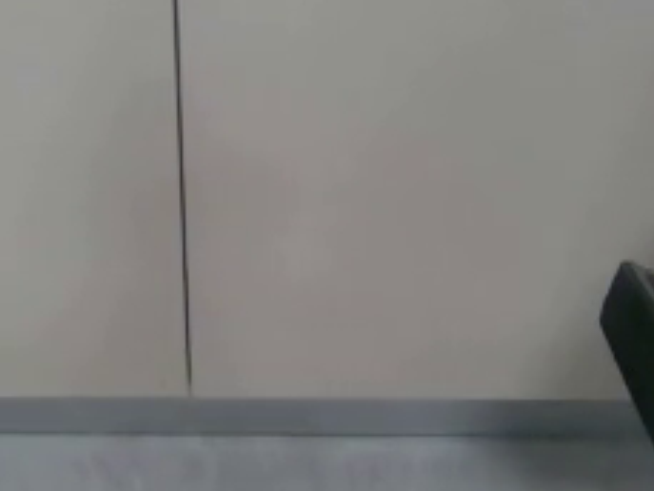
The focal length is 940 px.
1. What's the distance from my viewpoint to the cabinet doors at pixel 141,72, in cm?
Around 66.3 cm.
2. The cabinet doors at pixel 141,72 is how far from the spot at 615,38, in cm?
Around 32.9 cm.
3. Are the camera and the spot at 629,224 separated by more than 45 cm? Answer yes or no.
Yes.
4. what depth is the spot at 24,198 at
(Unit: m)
Around 0.714 m.
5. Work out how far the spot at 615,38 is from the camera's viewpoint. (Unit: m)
Around 0.685 m.
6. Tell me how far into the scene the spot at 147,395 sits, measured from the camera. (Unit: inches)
Around 34.1 in.
